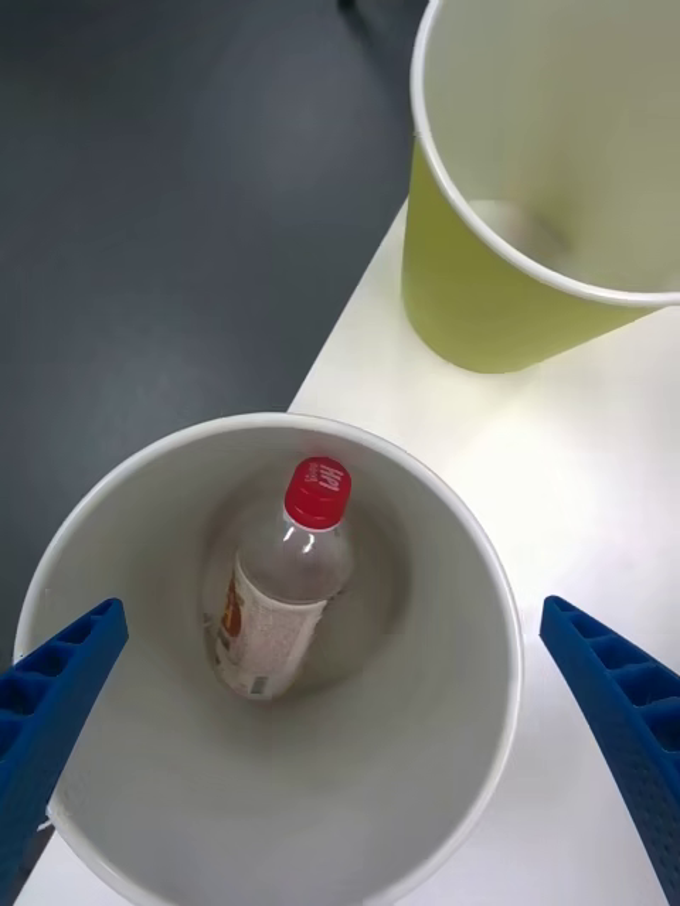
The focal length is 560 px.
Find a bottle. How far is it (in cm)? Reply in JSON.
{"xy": [282, 576], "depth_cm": 30.7}
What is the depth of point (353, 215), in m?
1.20
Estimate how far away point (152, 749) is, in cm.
28.7
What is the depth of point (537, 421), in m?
0.48
